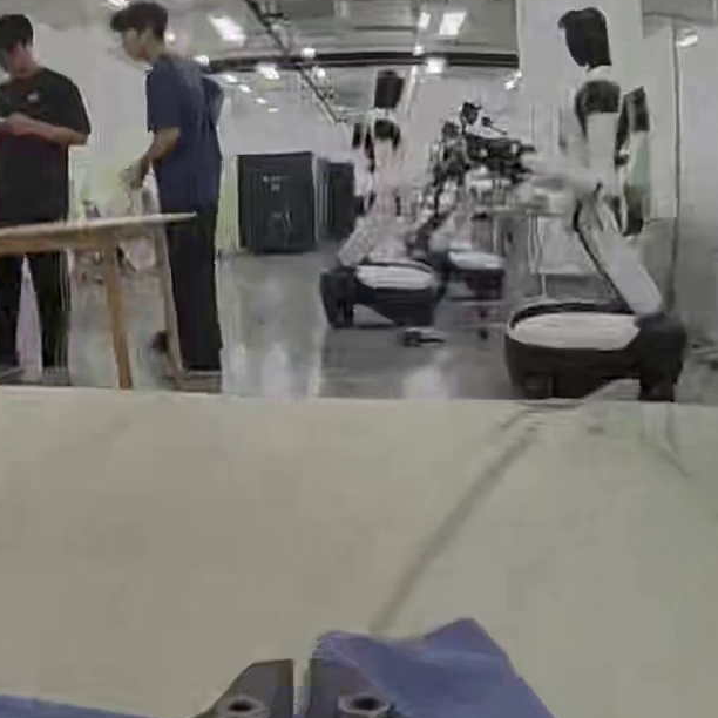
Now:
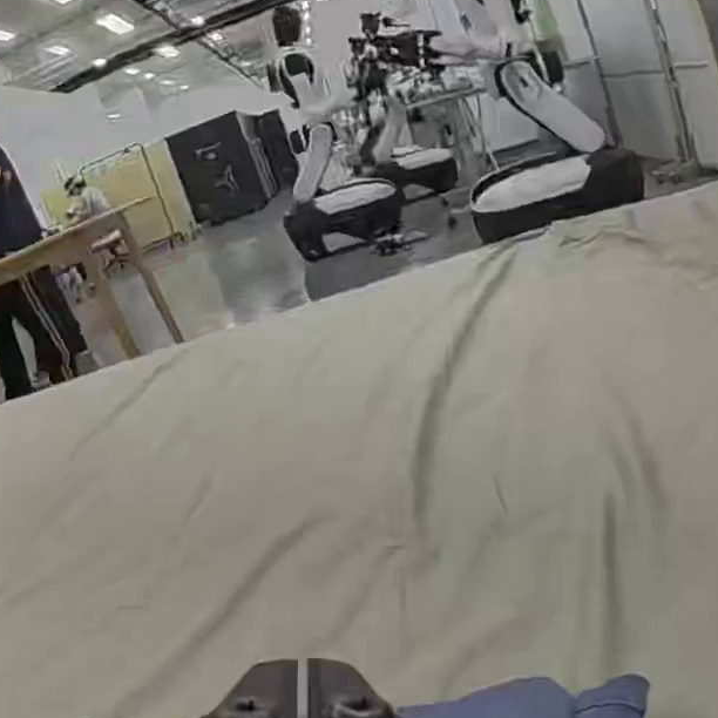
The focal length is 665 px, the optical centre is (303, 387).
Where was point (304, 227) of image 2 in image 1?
[339, 291]
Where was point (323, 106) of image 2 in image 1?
[397, 179]
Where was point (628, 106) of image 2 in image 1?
[691, 274]
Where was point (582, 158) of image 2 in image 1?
[632, 319]
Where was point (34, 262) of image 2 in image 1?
[58, 242]
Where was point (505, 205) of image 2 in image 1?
[541, 341]
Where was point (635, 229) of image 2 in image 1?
[672, 444]
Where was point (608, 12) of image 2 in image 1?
[703, 176]
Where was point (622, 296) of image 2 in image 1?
[639, 529]
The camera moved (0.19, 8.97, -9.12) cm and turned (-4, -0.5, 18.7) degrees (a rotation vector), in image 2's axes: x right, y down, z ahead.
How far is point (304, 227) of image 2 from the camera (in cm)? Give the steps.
In image 1: (339, 291)
Lens distortion: small
With the camera's turn undone = (339, 291) rotated by (4, 0.5, -18.7) degrees = (305, 236)
Parallax in y = 236 - 227 = 9 px, too small to triangulate
Estimated depth: about 388.0 cm
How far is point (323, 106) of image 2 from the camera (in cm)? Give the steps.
In image 1: (397, 179)
Lens distortion: too large to triangulate
Estimated depth: about 370.2 cm
